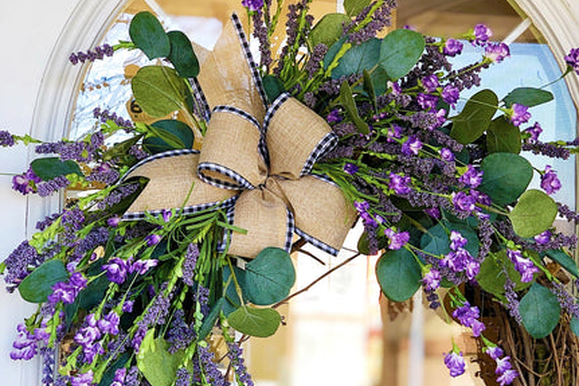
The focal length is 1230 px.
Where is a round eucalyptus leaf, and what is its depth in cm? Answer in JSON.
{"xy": [539, 311], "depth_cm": 125.6}
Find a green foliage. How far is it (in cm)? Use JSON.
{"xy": [159, 90], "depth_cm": 125.5}
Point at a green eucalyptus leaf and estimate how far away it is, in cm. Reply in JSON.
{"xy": [157, 362], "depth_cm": 117.0}
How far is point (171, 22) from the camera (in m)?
1.446
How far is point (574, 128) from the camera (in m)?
1.501
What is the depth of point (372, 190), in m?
1.270
